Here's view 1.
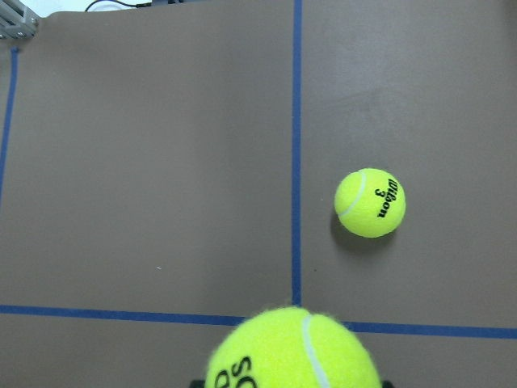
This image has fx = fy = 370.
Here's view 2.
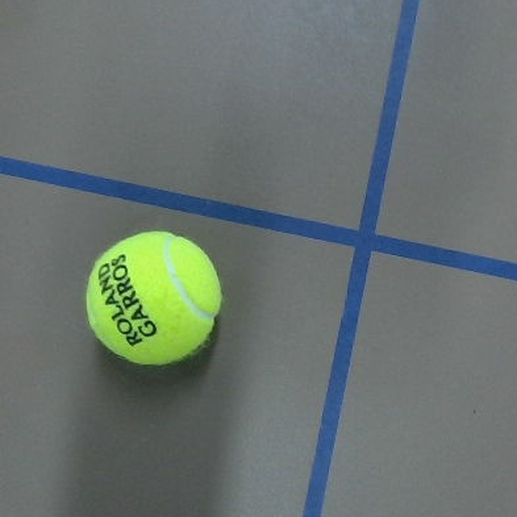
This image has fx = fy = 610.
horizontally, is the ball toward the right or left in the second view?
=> left
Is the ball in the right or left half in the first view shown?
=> right
